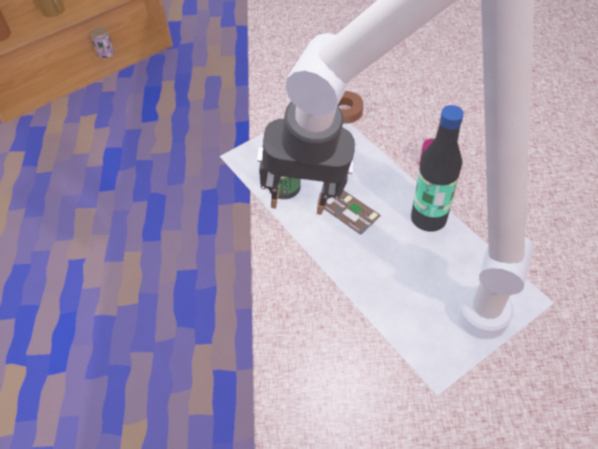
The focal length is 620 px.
- I'd like the distance from the camera to the bottle seen at (438, 173). Measure in inches. Answer in JSON.
- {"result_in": 35.0}
- Say the depth of the card seen at (352, 212). Measure in inches. Answer in JSON.
- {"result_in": 40.4}
- For this image, determine the depth of point (350, 99). Measure in inches. Answer in JSON.
- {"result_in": 45.9}
